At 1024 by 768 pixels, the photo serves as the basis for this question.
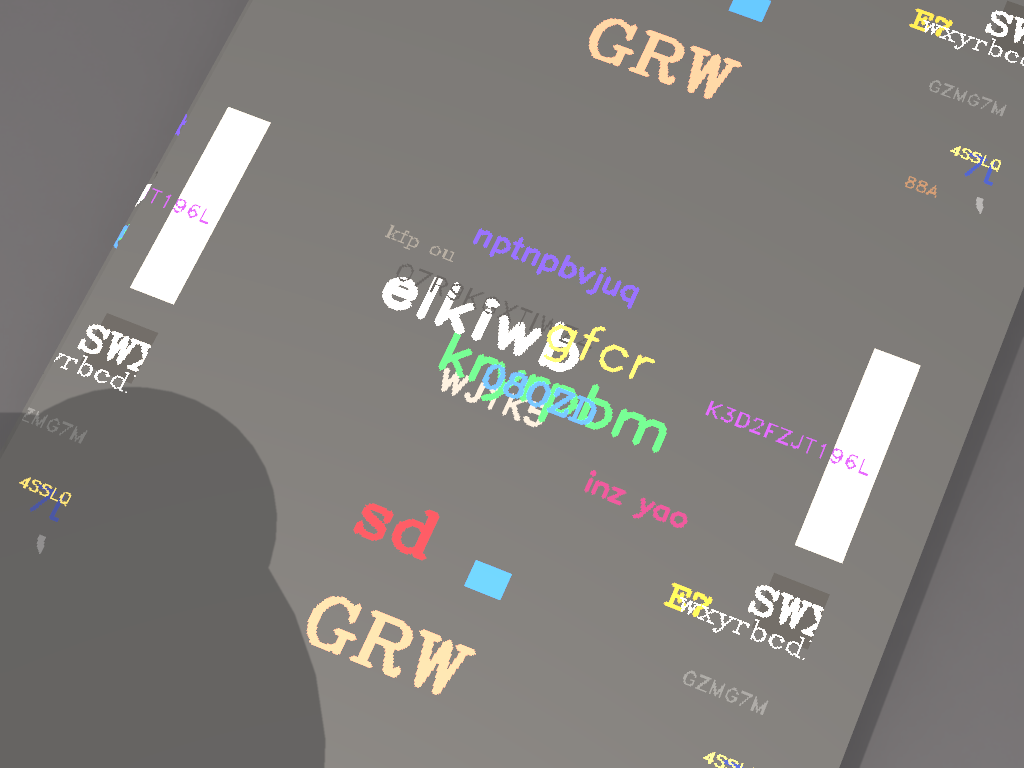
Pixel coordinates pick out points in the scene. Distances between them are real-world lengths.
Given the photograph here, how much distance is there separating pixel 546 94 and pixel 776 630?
105 millimetres

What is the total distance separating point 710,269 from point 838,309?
0.022 meters

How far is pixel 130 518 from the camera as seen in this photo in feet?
1.472

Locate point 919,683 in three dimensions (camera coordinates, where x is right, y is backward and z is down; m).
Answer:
(0.066, -0.451, 0.048)

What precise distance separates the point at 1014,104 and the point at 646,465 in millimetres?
95

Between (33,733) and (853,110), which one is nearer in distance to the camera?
(33,733)

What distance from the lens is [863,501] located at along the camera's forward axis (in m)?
0.452

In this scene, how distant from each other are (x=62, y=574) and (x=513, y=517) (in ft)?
0.238

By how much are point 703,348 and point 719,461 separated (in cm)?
2.1

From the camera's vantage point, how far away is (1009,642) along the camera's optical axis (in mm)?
454

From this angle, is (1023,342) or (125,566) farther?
(1023,342)

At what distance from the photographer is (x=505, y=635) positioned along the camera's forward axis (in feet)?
1.446

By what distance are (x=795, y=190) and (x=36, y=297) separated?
0.131 m

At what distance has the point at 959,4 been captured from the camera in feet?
1.620

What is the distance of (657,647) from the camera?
0.440 meters

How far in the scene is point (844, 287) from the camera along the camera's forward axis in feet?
1.538

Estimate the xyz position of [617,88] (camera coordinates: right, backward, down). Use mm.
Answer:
(18, -485, -51)

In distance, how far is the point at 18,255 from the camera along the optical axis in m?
0.483

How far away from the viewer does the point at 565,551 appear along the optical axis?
44.7 cm

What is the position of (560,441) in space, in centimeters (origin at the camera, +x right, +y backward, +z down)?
(0.8, -45.6, 0.9)

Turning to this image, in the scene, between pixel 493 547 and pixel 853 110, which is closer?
pixel 493 547
